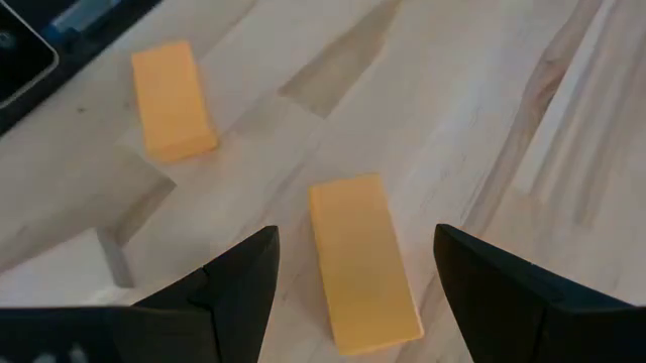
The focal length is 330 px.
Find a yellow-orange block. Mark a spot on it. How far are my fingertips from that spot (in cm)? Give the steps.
Where the fingertips would meet: pixel (360, 238), depth ≈ 10.9 cm
Yellow-orange block: pixel (360, 271), depth ≈ 11.2 cm
Forward = object depth - fingertip depth = 11.2 - 10.9 = 0.3 cm
Right of the fingertips ≈ 0.0 cm
Down from the fingertips ≈ 1.2 cm
Total distance = sqrt(forward^2 + right^2 + down^2) = sqrt(0.3^2 + 0.0^2 + 1.2^2) = 1.2 cm
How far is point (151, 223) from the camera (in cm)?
14.7
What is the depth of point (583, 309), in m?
0.055
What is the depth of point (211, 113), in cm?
16.8
